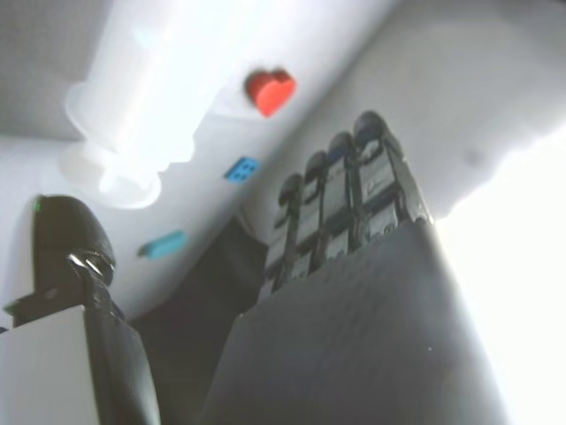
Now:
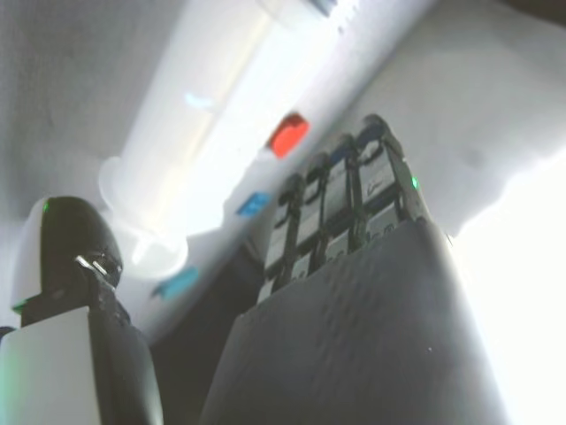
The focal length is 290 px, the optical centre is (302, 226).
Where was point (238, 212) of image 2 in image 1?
[225, 176]
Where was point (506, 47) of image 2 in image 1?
[505, 19]
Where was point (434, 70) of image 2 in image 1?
[431, 40]
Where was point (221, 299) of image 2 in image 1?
[212, 272]
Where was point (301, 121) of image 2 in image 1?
[287, 78]
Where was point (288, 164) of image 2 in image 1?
[277, 125]
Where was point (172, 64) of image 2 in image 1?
out of view
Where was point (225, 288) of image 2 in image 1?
[216, 260]
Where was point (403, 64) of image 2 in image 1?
[400, 33]
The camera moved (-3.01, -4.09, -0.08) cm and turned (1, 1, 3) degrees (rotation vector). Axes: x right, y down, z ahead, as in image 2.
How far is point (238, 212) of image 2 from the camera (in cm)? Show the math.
Match in image 1: (225, 176)
Lens distortion: small
Corrected for the turn = (225, 176) rotated by (-1, -1, -3) degrees = (217, 185)
Parallax in y = 185 - 212 = -27 px
Pixels from centre = 185 - 226 = -41 px
Depth = (focal length * move down - pixels from centre * move ahead) / parallax = (290 * (-4.09) - (-41) * (-0.08)) / (-27) = (-1186.1 - 3.28) / (-27) = -1189.38 / (-27) = 44.1 cm
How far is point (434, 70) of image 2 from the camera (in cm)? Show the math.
Match in image 1: (431, 40)
Lens distortion: small
Corrected for the turn = (431, 40) rotated by (-1, -1, -3) degrees = (414, 42)
Parallax in y = 42 - 70 = -28 px
Pixels from centre = 42 - 226 = -184 px
Depth = (focal length * move down - pixels from centre * move ahead) / parallax = (290 * (-4.09) - (-184) * (-0.08)) / (-28) = (-1186.1 - 14.72) / (-28) = -1200.82 / (-28) = 42.9 cm
